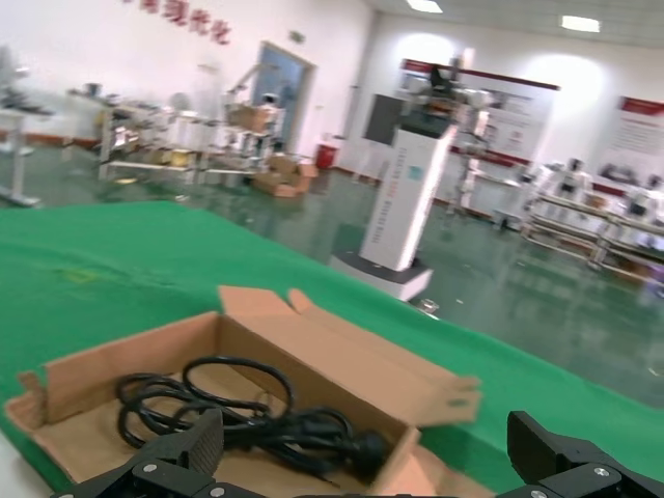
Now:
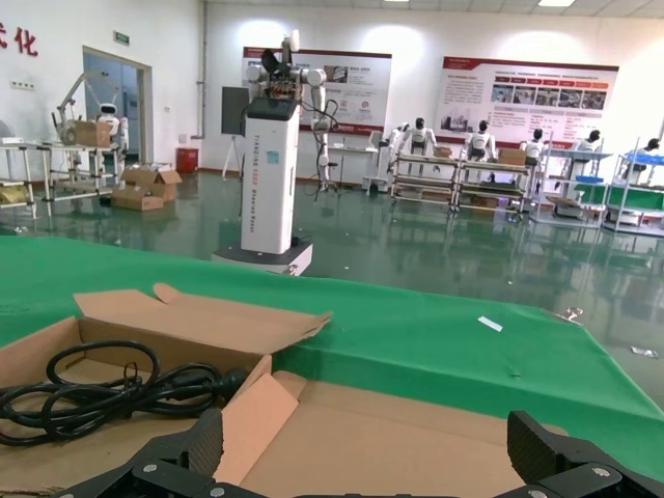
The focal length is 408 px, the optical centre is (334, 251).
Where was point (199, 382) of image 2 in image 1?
[331, 436]
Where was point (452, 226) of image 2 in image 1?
[586, 285]
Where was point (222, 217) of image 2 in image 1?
[345, 218]
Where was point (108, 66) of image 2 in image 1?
[279, 61]
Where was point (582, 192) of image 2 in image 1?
out of view
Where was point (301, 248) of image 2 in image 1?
[419, 270]
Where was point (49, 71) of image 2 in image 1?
[231, 58]
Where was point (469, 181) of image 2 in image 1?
[620, 240]
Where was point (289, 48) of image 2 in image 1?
[457, 66]
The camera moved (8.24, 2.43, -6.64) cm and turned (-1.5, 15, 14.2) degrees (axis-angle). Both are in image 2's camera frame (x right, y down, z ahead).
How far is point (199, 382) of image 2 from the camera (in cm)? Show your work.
In image 1: (331, 436)
Lens distortion: small
Corrected for the turn = (331, 436) rotated by (1.5, -15, -14.2) degrees = (269, 436)
Shift in x = 269 - 199 = 70 px
Pixels from centre = 269 - 334 = -65 px
Depth = (focal length * move right - pixels from centre * move ahead) / shift = (408 * 8.24 - (-65) * (-6.64)) / 70 = (3361.92 - 431.6) / 70 = 2930.32 / 70 = 41.9 cm
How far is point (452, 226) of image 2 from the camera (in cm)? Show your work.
In image 1: (586, 285)
Lens distortion: small
Corrected for the turn = (586, 285) rotated by (1.5, -15, -14.2) degrees = (457, 228)
Shift in x = 457 - 452 = 5 px, too small to triangulate
Estimated depth ≈ 500.8 cm
